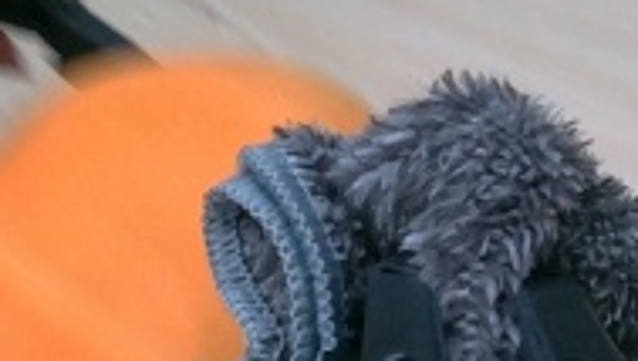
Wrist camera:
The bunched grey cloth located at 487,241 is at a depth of 94mm.
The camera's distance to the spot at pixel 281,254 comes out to 100mm.
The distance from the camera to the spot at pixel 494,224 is 97mm.
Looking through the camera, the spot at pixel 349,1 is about 391mm away.
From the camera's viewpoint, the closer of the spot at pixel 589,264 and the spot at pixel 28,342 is the spot at pixel 589,264.
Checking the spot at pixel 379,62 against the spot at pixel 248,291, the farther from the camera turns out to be the spot at pixel 379,62.
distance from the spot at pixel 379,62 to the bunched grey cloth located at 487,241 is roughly 249mm
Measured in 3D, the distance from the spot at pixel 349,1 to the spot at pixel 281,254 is 309mm.
